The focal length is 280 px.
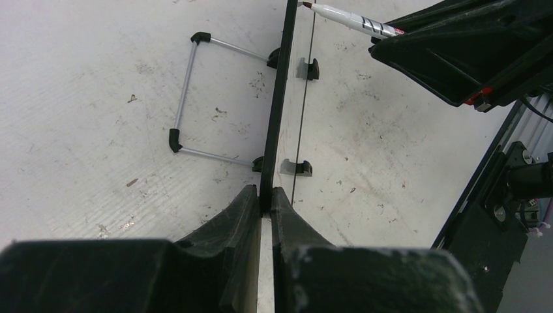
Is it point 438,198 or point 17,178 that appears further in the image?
point 438,198

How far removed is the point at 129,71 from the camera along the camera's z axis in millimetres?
311

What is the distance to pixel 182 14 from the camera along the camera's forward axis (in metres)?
0.349

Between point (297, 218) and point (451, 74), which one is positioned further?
point (451, 74)

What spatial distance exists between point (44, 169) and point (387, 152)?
425 millimetres

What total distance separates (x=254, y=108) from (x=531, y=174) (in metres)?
0.492

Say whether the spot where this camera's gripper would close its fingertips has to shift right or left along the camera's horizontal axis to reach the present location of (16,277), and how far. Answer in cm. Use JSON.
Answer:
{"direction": "left", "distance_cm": 2.4}

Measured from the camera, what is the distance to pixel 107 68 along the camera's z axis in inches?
11.91

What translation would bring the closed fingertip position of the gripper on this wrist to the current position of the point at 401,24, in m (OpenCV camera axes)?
(0.100, -0.119, 0.061)

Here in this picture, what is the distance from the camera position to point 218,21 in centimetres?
36.6

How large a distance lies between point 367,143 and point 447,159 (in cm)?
17.1

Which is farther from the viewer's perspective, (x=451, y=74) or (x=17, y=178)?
(x=17, y=178)

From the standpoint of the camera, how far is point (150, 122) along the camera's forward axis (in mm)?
309

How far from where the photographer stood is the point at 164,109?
317 mm

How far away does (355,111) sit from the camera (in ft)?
1.387

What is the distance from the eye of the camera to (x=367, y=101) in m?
0.437

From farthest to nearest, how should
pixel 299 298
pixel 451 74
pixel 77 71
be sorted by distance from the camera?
pixel 77 71 → pixel 451 74 → pixel 299 298

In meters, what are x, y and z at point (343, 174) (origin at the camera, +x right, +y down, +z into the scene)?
(0.096, 0.020, 0.392)

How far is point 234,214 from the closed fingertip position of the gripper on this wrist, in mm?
50

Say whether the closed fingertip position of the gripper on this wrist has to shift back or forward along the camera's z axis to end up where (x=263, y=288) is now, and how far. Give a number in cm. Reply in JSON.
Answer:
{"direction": "back", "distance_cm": 9.5}

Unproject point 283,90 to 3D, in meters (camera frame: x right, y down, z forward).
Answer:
(0.005, -0.035, 0.140)

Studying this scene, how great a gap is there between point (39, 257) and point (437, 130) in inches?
21.82

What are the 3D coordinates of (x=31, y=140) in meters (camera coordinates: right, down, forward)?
(-0.230, -0.019, 0.264)

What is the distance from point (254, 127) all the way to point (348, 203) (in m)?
0.165

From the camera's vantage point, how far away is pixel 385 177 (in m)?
0.421

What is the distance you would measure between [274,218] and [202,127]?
25.4 cm

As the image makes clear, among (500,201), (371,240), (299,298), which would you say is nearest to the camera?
(299,298)
